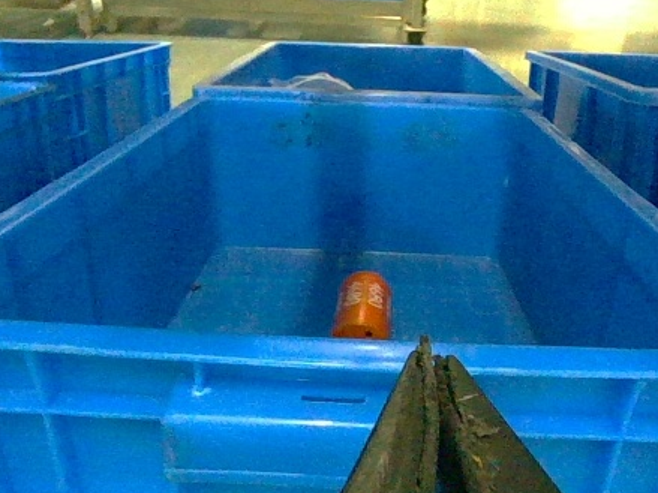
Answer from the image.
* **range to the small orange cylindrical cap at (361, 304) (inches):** 17.7
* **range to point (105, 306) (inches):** 14.5
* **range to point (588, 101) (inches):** 28.1
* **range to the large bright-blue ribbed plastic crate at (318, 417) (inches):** 7.2
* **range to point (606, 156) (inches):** 26.1
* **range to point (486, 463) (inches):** 2.9
